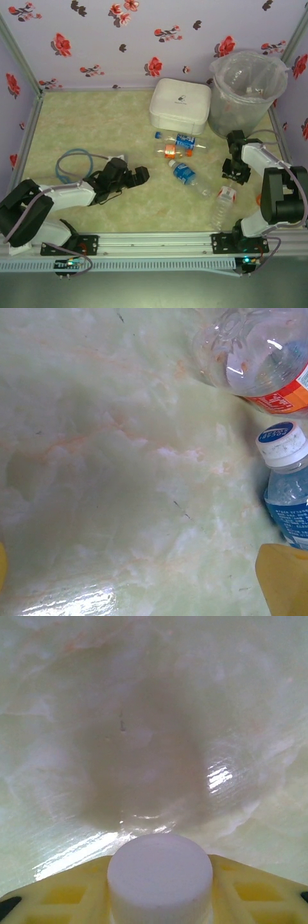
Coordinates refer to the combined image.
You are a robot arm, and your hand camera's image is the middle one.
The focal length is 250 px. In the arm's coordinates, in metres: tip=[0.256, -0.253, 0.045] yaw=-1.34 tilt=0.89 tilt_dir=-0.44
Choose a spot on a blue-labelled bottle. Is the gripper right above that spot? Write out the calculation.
Blue-labelled bottle: at (307, 507)
Spot straight below the gripper: (91, 531)
Error right in the image ≈ 0.143 m
Error up in the image ≈ 0.011 m
Image right, in the arm's axes = (cos(yaw), sin(yaw)) = (cos(-1.34), sin(-1.34)) = (0.229, -0.973)
Image up, in the arm's axes = (-sin(yaw), cos(yaw)) = (0.973, 0.229)
Move = error right × image right + error up × image up = 0.143 × (0.229, -0.973) + 0.011 × (0.973, 0.229) = (0.043, -0.137) m
Target = tip + move = (0.256, -0.253) + (0.043, -0.137) = (0.299, -0.390) m
Distance to move = √(0.043² + (-0.137)²) = 0.144 m
Lined up (within 0.02 m)? 0.144 ≥ 0.02, so no
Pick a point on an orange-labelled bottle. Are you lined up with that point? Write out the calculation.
Orange-labelled bottle: at (262, 359)
Spot straight below the gripper: (91, 531)
Error right in the image ≈ 0.081 m
Error up in the image ≈ 0.095 m
Image right, in the arm's axes = (cos(yaw), sin(yaw)) = (cos(-1.34), sin(-1.34)) = (0.229, -0.973)
Image up, in the arm's axes = (-sin(yaw), cos(yaw)) = (0.973, 0.229)
Move = error right × image right + error up × image up = 0.081 × (0.229, -0.973) + 0.095 × (0.973, 0.229) = (0.111, -0.057) m
Target = tip + move = (0.256, -0.253) + (0.111, -0.057) = (0.367, -0.310) m
Distance to move = √(0.111² + (-0.057)²) = 0.125 m
Lined up (within 0.02 m)? 0.125 ≥ 0.02, so no
